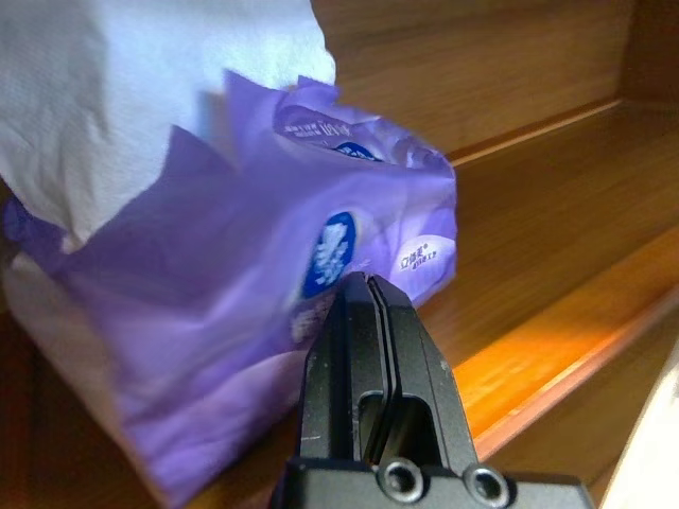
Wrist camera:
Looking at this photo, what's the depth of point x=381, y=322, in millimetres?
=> That's 87 millimetres.
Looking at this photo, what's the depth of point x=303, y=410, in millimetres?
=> That's 70 millimetres.
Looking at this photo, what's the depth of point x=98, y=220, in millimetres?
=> That's 114 millimetres.
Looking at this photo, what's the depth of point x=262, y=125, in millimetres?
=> That's 114 millimetres.
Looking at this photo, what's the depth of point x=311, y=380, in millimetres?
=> That's 75 millimetres.
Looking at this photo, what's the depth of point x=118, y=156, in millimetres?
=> That's 113 millimetres.
